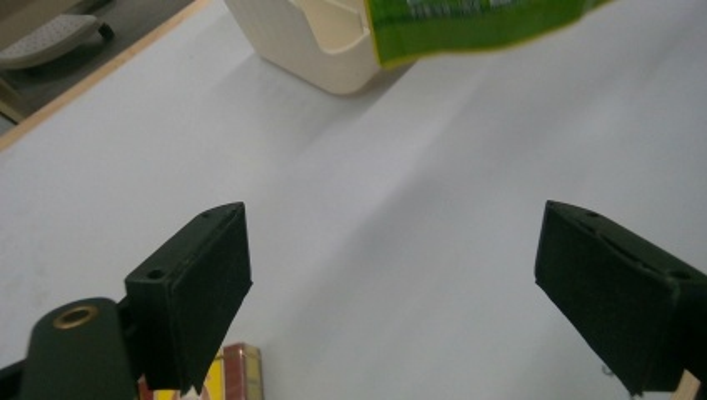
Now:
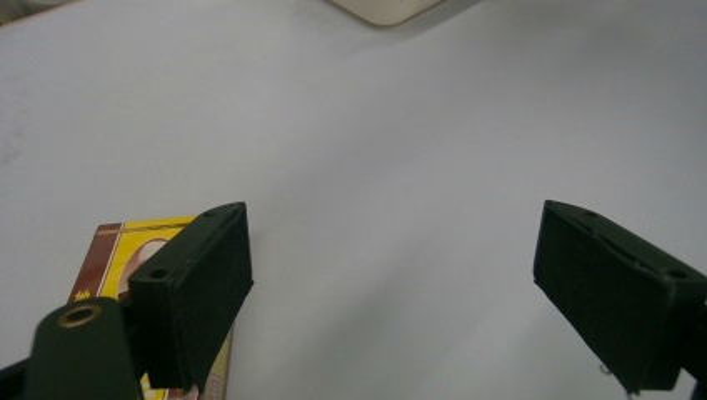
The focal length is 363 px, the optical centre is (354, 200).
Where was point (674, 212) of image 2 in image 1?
hidden
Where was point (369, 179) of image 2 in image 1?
[356, 269]
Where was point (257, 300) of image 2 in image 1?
out of view
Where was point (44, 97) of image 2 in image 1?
[52, 227]
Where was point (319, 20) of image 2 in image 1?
[283, 95]
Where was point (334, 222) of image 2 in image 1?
[332, 319]
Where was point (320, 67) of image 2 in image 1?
[294, 151]
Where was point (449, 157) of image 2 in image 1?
[423, 234]
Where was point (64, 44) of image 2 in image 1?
[55, 164]
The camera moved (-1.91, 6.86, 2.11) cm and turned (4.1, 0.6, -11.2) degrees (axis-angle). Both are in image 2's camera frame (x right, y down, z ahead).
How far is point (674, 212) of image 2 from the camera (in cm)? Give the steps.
Same point in image 1: hidden, so can't triangulate
Depth by eye ≈ 17.4 cm
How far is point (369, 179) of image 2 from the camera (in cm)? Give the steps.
Same point in image 1: (356, 269)
Lens distortion: small
Corrected for the turn = (356, 269) rotated by (-4.1, -0.6, 11.2) degrees = (336, 295)
Disparity in y = 295 - 179 = 116 px
Pixels from centre = 295 - 200 = 95 px
Depth = (focal length * move down - pixels from centre * move ahead) / disparity = (363 * 6.86 - 95 * 2.11) / 116 = (2490.18 - 200.45) / 116 = 2289.73 / 116 = 19.7 cm
